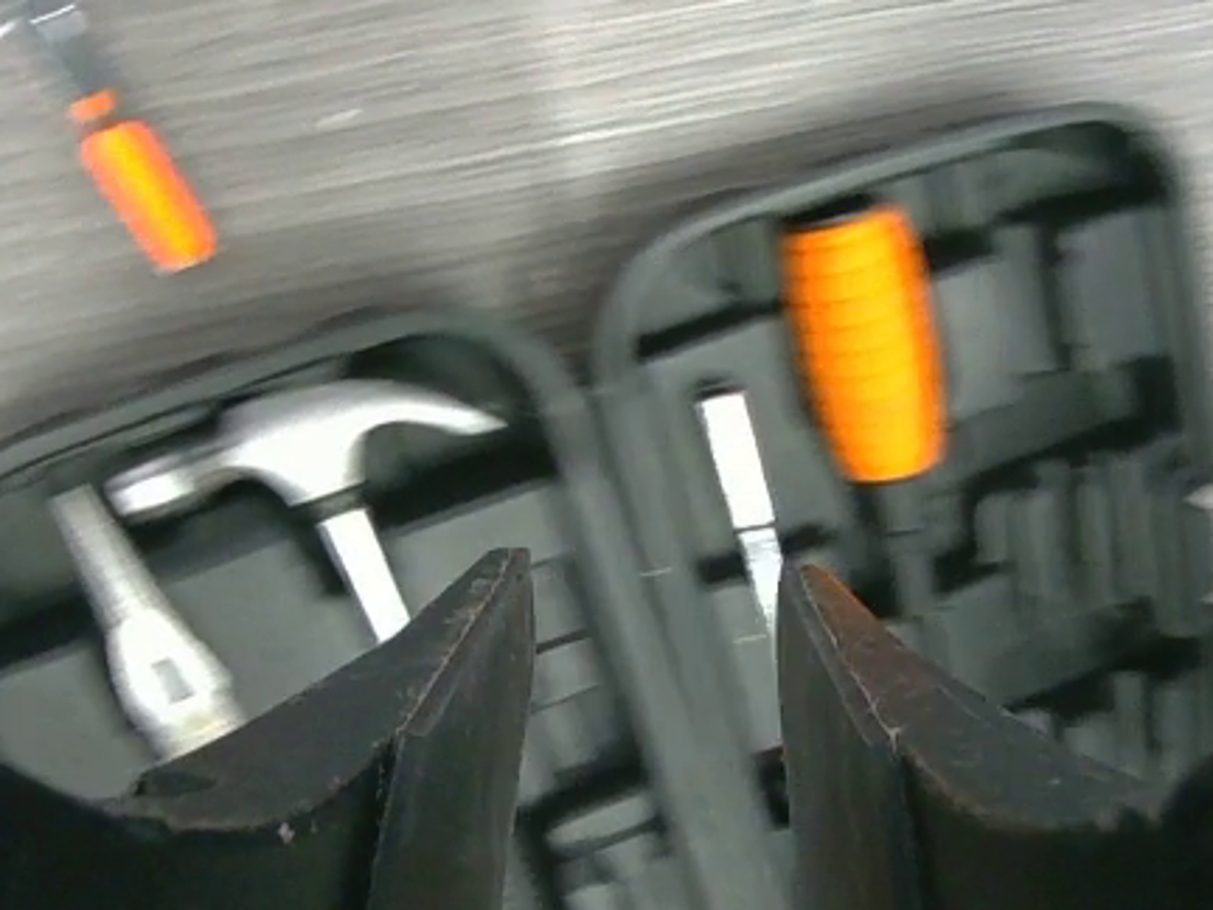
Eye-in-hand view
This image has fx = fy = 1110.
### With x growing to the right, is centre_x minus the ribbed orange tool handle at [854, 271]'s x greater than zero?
no

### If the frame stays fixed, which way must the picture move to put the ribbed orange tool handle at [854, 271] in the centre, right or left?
left

